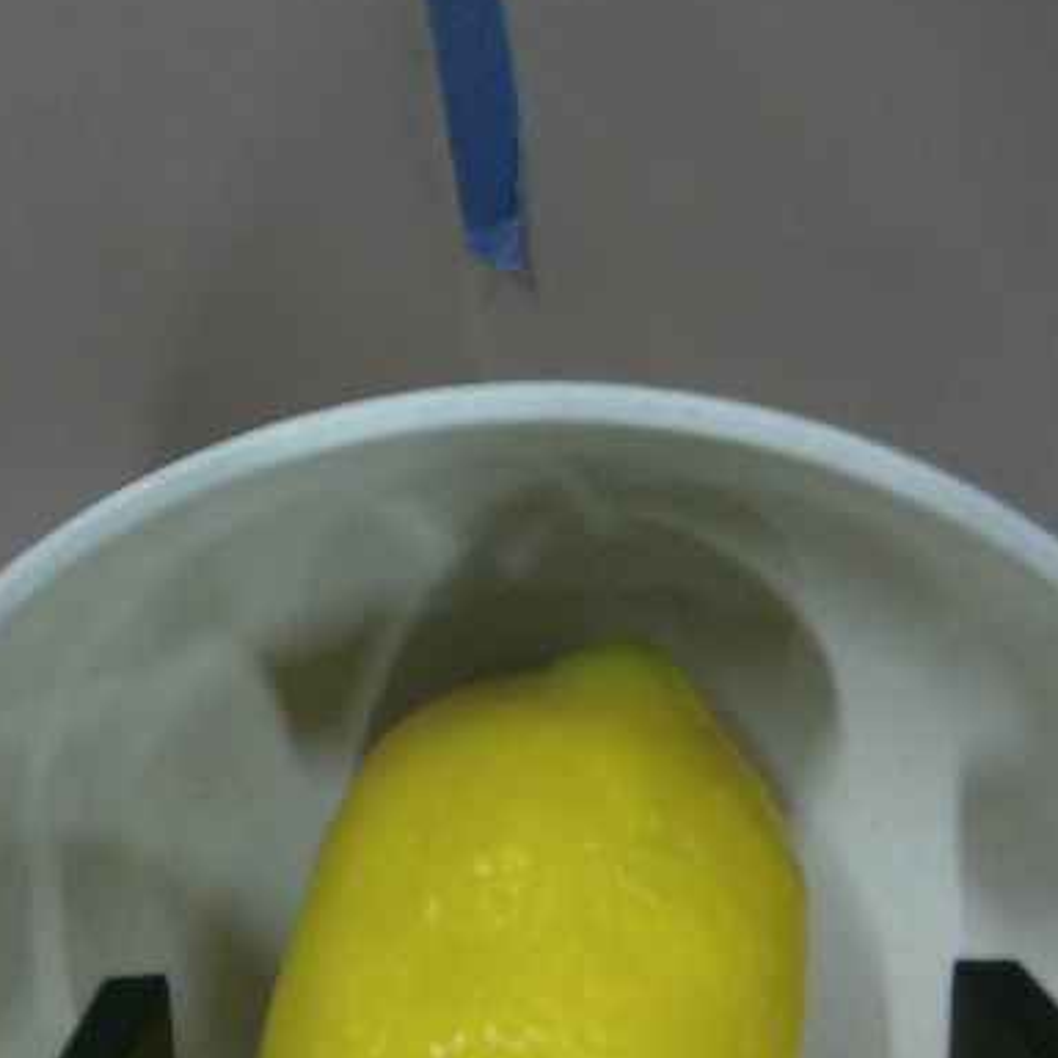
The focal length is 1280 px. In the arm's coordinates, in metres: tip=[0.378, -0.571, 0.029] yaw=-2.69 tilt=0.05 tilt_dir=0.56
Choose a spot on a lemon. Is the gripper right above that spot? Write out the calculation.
Lemon: at (541, 987)
Spot straight below the gripper: (551, 995)
Offset right in the picture ≈ -0.002 m
Offset up in the picture ≈ 0.017 m
Picture right, in the arm's axes = (cos(yaw), sin(yaw)) = (cos(-2.69), sin(-2.69)) = (-0.900, -0.436)
Picture up, in the arm's axes = (-sin(yaw), cos(yaw)) = (0.436, -0.900)
Move = offset right × picture right + offset up × picture up = -0.002 × (-0.900, -0.436) + 0.017 × (0.436, -0.900) = (0.009, -0.014) m
Target = tip + move = (0.378, -0.571) + (0.009, -0.014) = (0.387, -0.585) m
Length of the move = √(0.009² + (-0.014)²) = 0.017 m
Lined up (within 0.02 m)? 0.017 < 0.02, so yes
